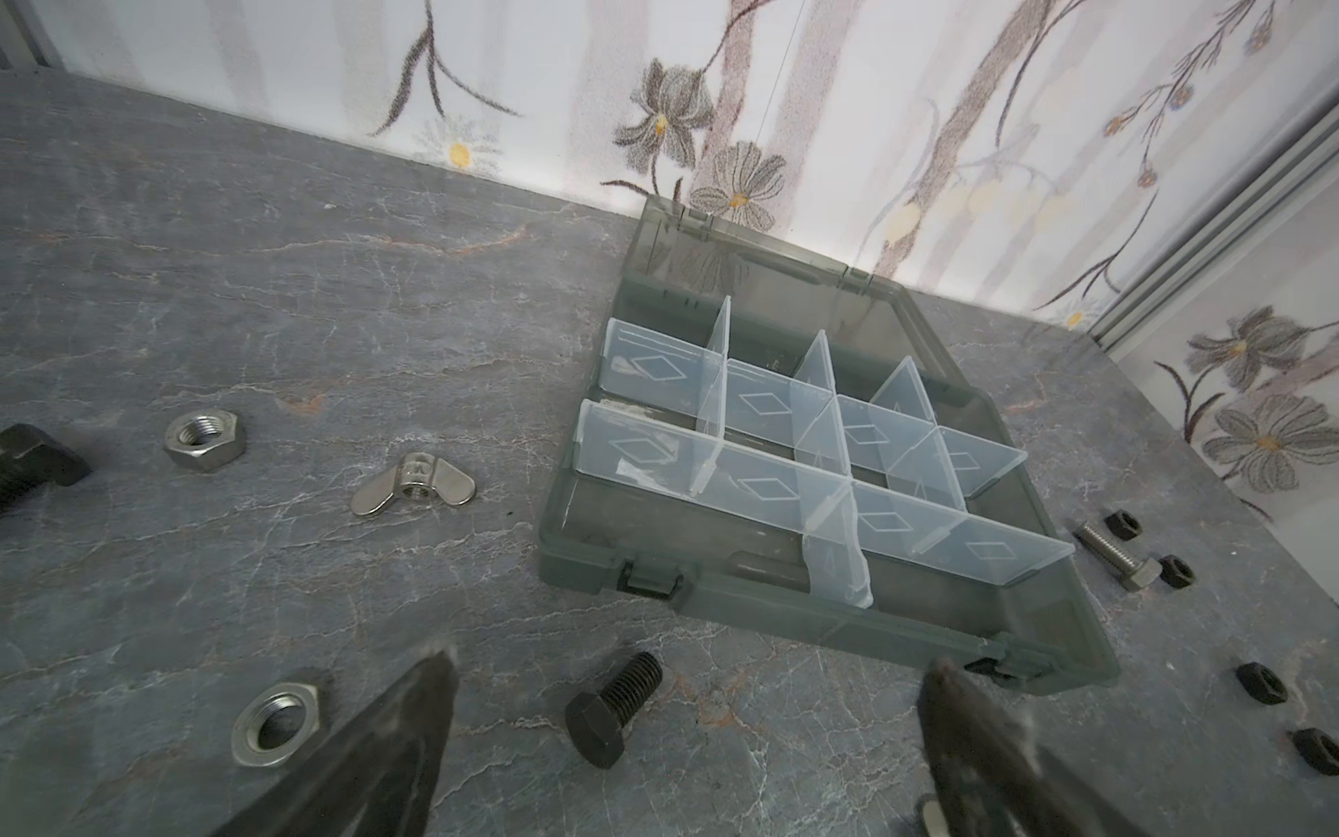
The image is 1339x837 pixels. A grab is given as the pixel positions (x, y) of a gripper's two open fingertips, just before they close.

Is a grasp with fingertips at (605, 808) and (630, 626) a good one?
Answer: No

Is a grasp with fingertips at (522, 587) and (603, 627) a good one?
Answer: No

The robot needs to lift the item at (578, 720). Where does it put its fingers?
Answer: [[578, 669], [649, 744]]

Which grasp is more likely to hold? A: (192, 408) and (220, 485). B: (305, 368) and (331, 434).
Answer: A

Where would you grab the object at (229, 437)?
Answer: [[139, 474], [273, 420]]

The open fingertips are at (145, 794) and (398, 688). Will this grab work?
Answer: Yes

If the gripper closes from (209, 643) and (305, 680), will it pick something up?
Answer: No

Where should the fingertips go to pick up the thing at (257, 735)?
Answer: [[213, 811], [345, 661]]

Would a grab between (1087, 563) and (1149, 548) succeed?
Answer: Yes

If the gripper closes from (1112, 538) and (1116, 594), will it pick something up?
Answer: Yes

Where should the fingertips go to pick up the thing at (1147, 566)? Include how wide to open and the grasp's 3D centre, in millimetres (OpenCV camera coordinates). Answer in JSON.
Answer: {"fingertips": [[1062, 515], [1168, 602]], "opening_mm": 85, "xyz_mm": [330, 104, 360]}

